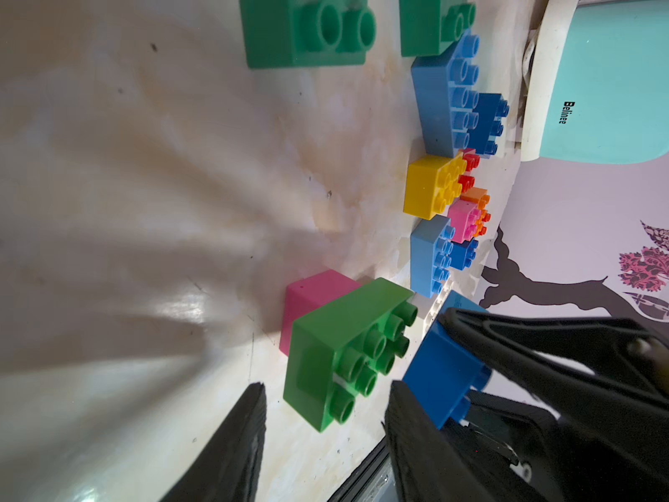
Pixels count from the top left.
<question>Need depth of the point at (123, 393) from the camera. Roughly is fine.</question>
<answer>7 cm</answer>
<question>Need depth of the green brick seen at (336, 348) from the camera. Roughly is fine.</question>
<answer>9 cm</answer>
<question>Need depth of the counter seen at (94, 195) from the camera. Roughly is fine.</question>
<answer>6 cm</answer>
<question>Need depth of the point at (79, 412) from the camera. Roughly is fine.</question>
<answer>7 cm</answer>
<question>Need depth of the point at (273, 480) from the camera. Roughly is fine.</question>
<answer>16 cm</answer>
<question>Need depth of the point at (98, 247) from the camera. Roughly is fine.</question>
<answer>6 cm</answer>
